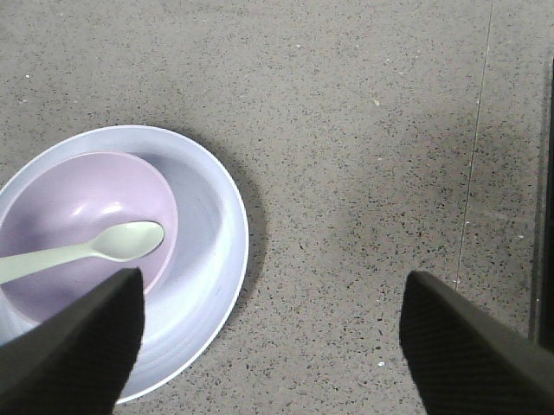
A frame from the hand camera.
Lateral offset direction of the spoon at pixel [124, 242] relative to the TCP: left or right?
Left.
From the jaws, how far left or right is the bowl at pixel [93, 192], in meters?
0.15 m left.
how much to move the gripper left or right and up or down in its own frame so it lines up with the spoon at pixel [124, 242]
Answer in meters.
0.12 m left / 0.09 m down.
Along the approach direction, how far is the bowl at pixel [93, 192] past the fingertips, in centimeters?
Approx. 23 cm.
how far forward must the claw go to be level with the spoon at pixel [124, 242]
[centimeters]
Approx. 20 cm.
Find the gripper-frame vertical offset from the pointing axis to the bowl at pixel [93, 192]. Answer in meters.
0.06 m down.
